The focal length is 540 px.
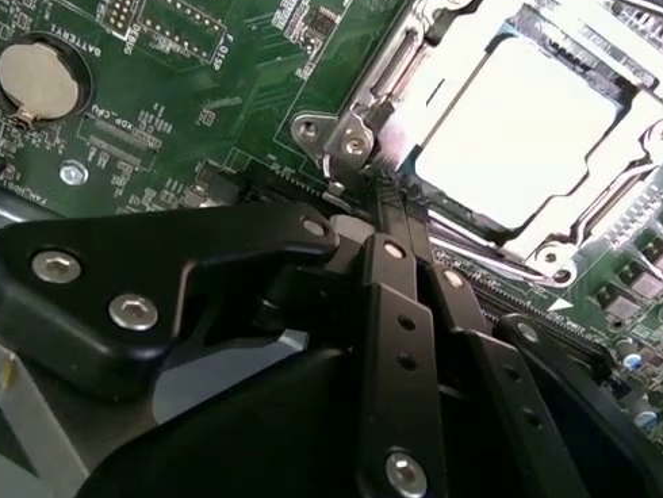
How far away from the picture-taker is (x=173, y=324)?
7.5 centimetres

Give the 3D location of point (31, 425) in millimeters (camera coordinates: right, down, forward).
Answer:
(-39, 23, 70)

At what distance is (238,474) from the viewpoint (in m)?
0.063

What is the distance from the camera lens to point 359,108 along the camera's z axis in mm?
140

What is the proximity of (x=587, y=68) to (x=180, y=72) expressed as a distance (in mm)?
105

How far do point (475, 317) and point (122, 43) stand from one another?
0.110m

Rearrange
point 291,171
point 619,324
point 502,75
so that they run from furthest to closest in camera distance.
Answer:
point 619,324
point 291,171
point 502,75

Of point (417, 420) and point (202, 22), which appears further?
point (202, 22)

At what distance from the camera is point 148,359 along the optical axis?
7.0cm

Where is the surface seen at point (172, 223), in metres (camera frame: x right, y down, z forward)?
(-0.027, -0.004, 0.093)

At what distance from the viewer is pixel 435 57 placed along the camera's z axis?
0.131 m

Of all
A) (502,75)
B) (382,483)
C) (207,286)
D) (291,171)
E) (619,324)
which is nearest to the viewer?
(382,483)

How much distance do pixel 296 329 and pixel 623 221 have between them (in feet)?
0.364

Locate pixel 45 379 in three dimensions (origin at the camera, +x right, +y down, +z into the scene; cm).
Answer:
(-3.7, 1.7, 7.0)

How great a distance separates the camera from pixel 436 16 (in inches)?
5.03

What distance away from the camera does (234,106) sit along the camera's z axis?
146 millimetres

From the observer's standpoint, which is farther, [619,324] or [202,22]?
[619,324]

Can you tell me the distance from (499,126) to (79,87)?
0.109 metres

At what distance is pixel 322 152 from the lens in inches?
5.92

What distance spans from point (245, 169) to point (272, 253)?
60 mm

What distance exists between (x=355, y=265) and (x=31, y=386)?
63mm

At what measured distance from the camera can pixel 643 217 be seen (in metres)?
0.159
